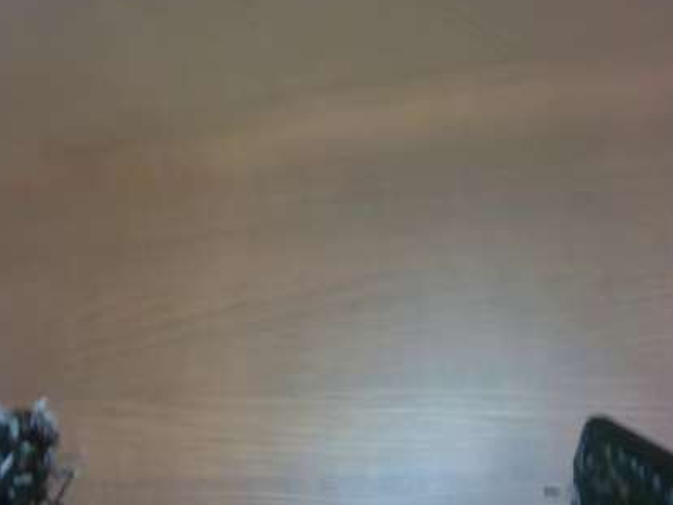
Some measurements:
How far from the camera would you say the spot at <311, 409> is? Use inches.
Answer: 14.7 inches
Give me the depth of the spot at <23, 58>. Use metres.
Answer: 0.504 metres
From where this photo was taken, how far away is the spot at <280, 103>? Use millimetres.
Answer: 470 millimetres
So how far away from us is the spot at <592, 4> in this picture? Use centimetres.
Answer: 46.1 centimetres
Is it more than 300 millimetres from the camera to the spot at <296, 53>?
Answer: yes
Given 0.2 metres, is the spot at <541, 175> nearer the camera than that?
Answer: no
